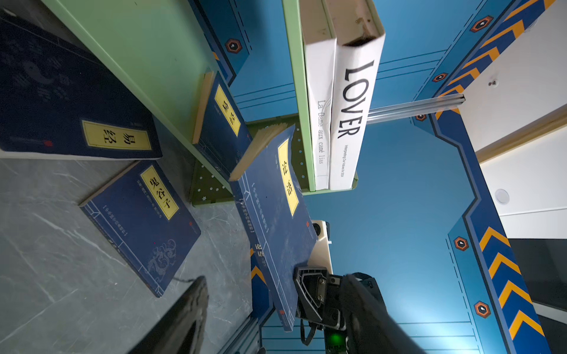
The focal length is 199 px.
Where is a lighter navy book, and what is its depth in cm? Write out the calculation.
Location: (144, 220)
Edges: (112, 178), (183, 261)
Apparent size = sqrt((183 - 112)**2 + (261 - 178)**2) = 109 px
Actual size ~ 18.5 cm
Distance = focal length * actual size / apparent size = 199 * 18.5 / 109 = 33.8 cm
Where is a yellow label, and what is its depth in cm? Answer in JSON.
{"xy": [228, 111], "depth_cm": 34.6}
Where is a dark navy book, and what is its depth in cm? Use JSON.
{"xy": [73, 101], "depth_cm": 23.1}
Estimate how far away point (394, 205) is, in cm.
80.1
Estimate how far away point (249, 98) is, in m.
0.76
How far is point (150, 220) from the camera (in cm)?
32.2
